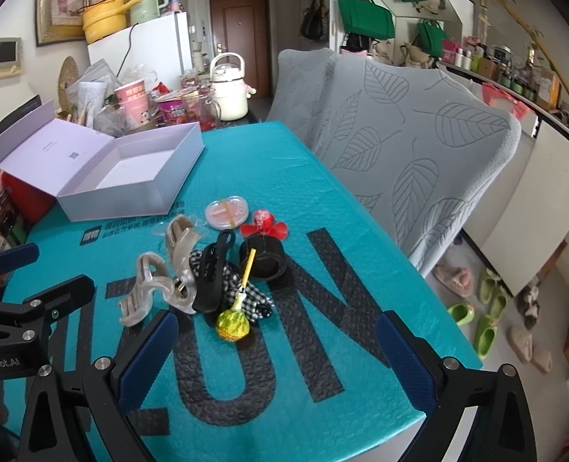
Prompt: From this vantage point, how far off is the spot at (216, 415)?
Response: ~13.7 centimetres

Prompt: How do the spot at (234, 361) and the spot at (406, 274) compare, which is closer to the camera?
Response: the spot at (234, 361)

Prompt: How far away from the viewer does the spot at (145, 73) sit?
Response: ~63.8 centimetres

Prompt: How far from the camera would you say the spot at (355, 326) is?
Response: ~18.9 centimetres

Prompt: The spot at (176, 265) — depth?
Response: ~17.0 centimetres

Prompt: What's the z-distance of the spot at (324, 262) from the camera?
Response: ~24.5 centimetres

